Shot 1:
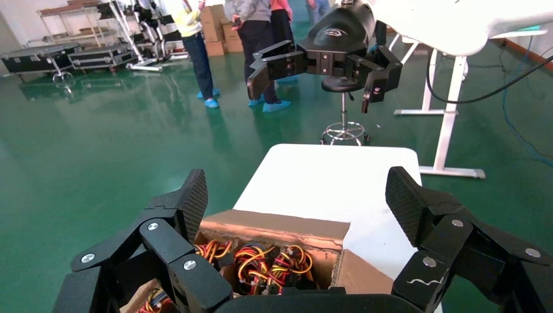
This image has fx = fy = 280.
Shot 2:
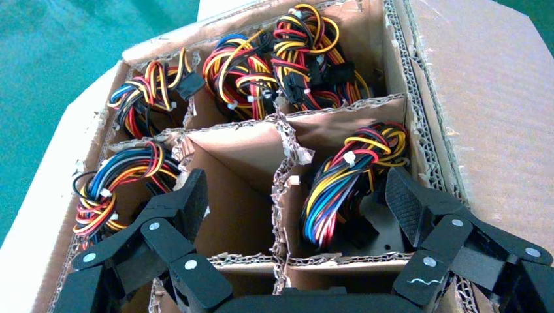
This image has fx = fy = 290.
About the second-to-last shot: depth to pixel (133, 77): 16.4 ft.
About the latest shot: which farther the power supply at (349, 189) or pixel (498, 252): The power supply at (349, 189).
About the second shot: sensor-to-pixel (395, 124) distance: 0.6 ft.
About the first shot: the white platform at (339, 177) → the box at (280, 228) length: 1.9 ft.
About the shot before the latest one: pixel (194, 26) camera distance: 10.5 ft.
